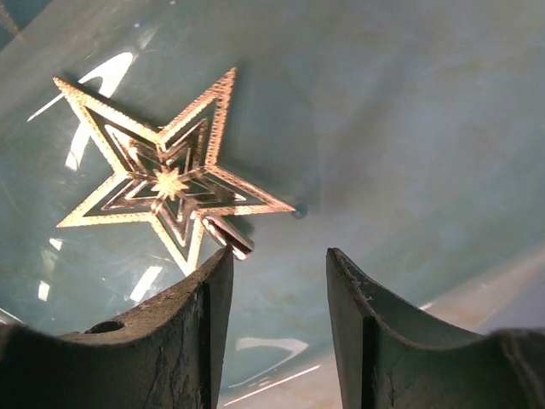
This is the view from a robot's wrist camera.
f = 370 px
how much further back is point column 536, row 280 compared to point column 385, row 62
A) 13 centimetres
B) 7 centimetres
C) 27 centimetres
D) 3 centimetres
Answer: B
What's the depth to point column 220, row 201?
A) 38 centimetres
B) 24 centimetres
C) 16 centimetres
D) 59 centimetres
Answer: C
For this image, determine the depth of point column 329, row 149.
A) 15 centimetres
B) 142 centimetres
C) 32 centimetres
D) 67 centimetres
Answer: A
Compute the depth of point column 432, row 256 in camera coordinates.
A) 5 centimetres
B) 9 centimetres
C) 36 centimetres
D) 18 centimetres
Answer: D
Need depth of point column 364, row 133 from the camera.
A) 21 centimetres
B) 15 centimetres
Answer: B
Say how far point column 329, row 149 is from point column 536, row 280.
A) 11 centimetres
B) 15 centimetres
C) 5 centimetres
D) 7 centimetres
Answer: B
